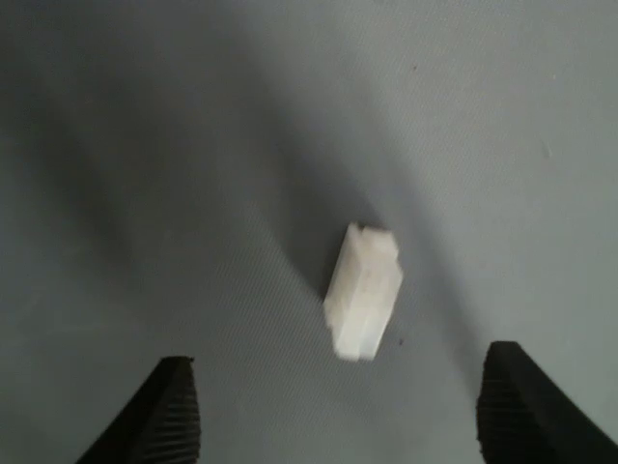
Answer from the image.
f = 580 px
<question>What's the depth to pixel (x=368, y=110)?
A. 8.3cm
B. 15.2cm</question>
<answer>B</answer>
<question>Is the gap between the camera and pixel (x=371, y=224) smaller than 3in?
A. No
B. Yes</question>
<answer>A</answer>
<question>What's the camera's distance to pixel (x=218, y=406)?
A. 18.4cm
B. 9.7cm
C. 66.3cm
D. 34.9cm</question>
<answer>A</answer>
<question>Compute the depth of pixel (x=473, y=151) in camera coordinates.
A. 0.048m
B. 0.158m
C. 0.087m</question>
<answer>B</answer>
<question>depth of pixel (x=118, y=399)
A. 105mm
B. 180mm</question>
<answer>B</answer>
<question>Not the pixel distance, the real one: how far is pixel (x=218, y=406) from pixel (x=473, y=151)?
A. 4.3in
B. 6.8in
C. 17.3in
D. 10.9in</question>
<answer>A</answer>
